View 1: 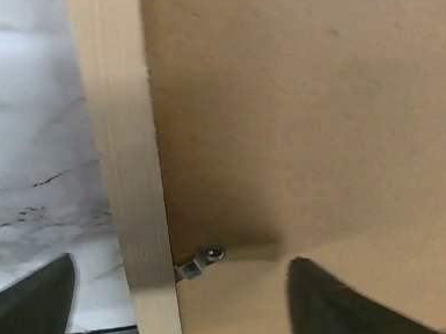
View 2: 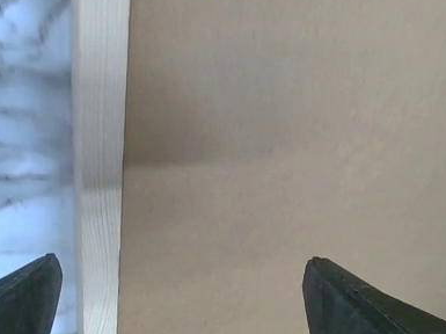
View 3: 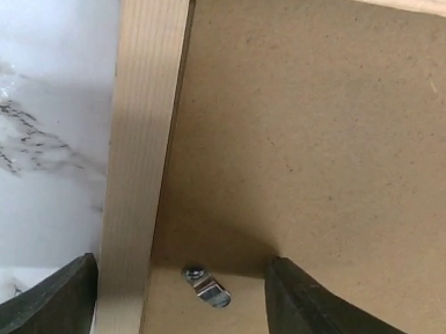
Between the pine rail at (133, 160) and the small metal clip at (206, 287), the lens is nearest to the pine rail.
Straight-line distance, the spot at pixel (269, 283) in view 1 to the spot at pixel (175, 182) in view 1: 2.4 inches.
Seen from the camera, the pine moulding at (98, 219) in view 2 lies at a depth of 6.7 inches.
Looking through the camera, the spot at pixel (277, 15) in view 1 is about 4.8 inches away.
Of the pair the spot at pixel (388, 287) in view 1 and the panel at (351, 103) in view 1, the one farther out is the spot at pixel (388, 287) in view 1.
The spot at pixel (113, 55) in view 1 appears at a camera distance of 4.2 inches.
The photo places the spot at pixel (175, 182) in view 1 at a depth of 5.5 inches.
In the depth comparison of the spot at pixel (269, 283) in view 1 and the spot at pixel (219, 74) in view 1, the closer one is the spot at pixel (219, 74) in view 1.
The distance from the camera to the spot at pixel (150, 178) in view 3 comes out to 5.4 inches.
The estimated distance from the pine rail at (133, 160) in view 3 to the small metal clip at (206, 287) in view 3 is 2.2 inches.
